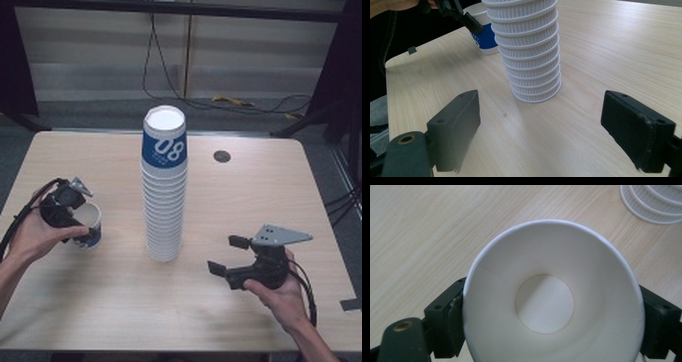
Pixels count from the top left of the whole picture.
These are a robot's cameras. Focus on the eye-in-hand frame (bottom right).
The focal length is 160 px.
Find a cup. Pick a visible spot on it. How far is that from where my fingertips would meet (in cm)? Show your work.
Where the fingertips would meet: pixel (539, 284), depth ≈ 11.4 cm
Cup: pixel (550, 307), depth ≈ 12.6 cm
Ahead = object depth - fingertip depth = 12.6 - 11.4 = 1.2 cm
Right of the fingertips ≈ 1.0 cm
Down from the fingertips ≈ 1.9 cm
Straight-line distance = √(ahead² + right² + down²) = √(1.2² + 1.0² + 1.9²) = 2.5 cm
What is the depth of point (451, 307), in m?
0.064
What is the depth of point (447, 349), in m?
0.063
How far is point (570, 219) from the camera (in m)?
0.171
